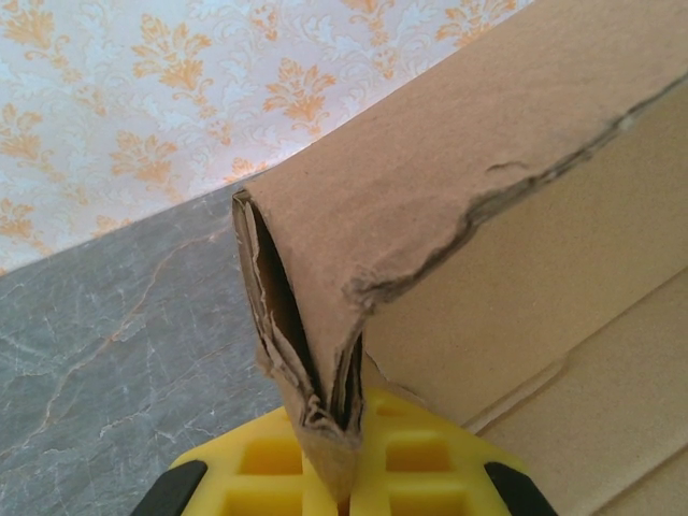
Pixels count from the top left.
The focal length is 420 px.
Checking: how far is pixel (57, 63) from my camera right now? Approx. 0.288 metres
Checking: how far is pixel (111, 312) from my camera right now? Approx. 0.308 metres
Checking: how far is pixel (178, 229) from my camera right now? Approx. 0.340 metres
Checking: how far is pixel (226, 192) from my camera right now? Approx. 0.347 metres
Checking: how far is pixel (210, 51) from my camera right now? Approx. 0.299 metres
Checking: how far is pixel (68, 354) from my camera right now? Approx. 0.297 metres
